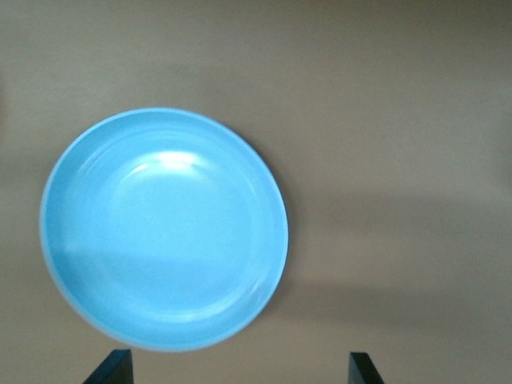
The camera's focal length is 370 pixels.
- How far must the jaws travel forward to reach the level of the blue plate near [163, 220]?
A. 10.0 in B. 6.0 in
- B. 6.0 in
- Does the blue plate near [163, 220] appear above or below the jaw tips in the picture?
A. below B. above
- B. above
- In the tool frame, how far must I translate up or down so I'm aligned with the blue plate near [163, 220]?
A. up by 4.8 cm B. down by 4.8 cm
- A. up by 4.8 cm
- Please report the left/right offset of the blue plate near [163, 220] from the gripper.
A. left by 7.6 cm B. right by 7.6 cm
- A. left by 7.6 cm
